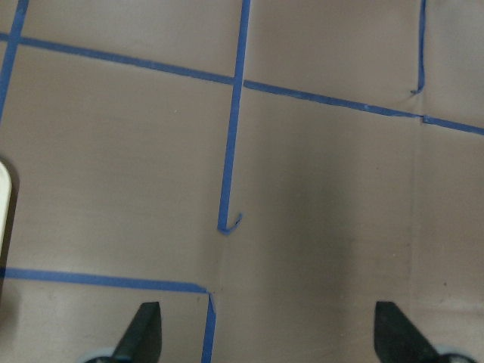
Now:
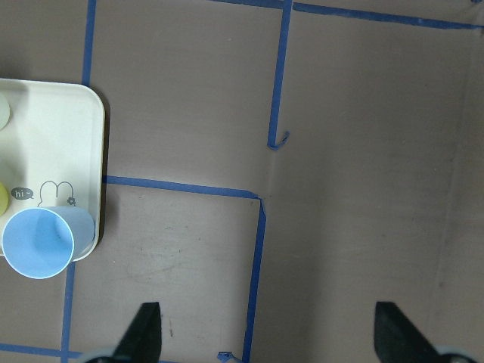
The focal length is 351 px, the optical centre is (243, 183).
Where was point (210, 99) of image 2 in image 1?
[151, 174]
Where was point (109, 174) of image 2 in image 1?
[9, 265]
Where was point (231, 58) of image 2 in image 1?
[178, 131]
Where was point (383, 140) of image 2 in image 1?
[341, 223]
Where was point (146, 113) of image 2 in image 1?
[69, 189]
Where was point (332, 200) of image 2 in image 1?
[291, 292]
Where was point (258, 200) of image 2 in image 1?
[206, 295]
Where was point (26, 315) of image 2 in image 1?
out of view
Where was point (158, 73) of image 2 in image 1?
[89, 143]
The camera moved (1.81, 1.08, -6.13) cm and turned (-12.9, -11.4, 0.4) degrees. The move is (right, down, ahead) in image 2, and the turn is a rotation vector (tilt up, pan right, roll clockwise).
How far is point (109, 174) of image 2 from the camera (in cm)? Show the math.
Same point in image 1: (9, 265)
Lens distortion: small
Without the rotation = (9, 265) rotated by (12.9, 11.4, -0.4) degrees = (104, 181)
Parallax in y = 181 - 174 = 7 px, too small to triangulate
Estimated depth ~ 45.0 cm
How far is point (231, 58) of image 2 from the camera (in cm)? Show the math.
Same point in image 1: (178, 131)
Lens distortion: small
Without the rotation = (178, 131) rotated by (12.9, 11.4, -0.4) degrees = (246, 48)
Parallax in x = 246 - 231 = 15 px
Pixels from centre = 246 - 243 = 3 px
Depth = (focal length * move right - pixels from centre * move ahead) / parallax = (351 * 1.81 - 3 * (-6.13)) / 15 = (635.31 - (-18.39)) / 15 = 653.7 / 15 = 43.6 cm
